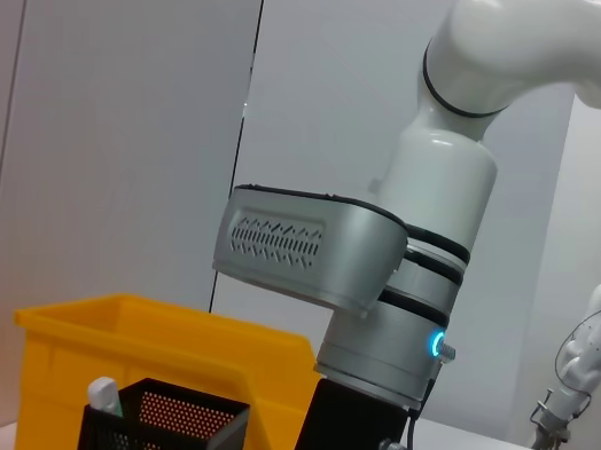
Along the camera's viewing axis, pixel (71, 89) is 0.61 m out.
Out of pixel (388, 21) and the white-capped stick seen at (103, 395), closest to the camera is the white-capped stick seen at (103, 395).
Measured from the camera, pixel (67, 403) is 0.51 m away.
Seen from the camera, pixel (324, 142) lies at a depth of 0.90 m.
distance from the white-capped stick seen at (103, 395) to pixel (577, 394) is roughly 1.76 m
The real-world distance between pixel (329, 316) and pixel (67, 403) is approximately 0.44 m.
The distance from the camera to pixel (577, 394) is 1.87 m.
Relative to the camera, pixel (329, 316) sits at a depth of 0.89 m.
